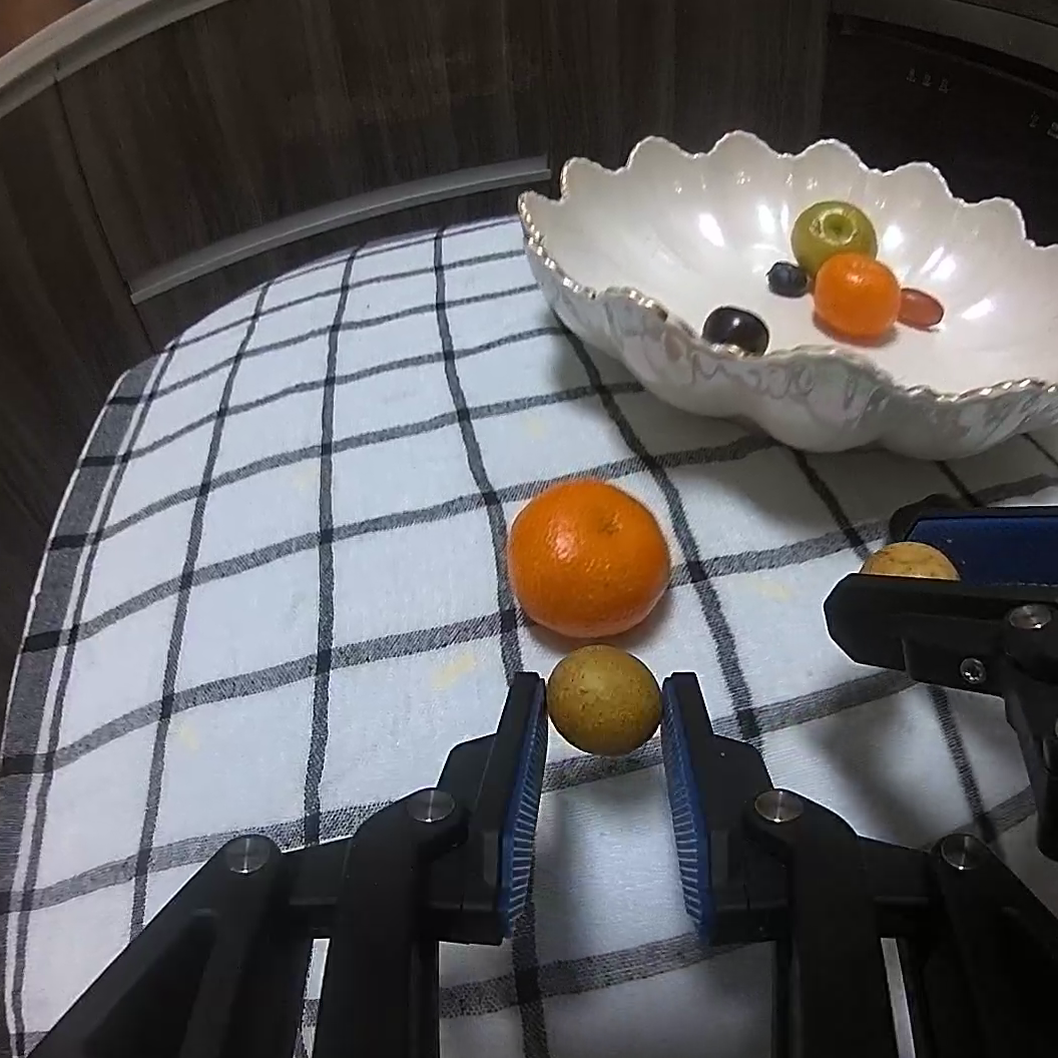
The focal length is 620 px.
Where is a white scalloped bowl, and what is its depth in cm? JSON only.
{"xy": [640, 247], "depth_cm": 31.4}
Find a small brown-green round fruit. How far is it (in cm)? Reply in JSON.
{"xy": [601, 691], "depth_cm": 11.1}
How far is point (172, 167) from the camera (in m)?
0.504
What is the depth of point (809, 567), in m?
0.195
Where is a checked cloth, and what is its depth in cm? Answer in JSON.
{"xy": [273, 614], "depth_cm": 18.6}
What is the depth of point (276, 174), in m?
0.576
